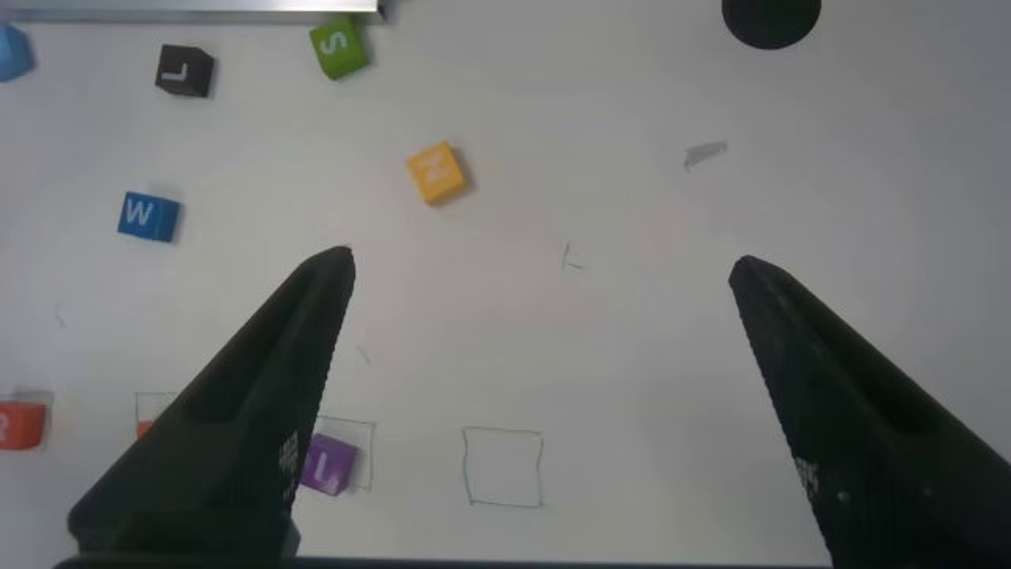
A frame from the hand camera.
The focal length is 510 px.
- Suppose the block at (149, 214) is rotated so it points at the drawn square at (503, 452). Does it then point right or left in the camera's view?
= right
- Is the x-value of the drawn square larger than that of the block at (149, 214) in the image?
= yes
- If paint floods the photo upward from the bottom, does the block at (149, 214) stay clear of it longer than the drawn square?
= yes
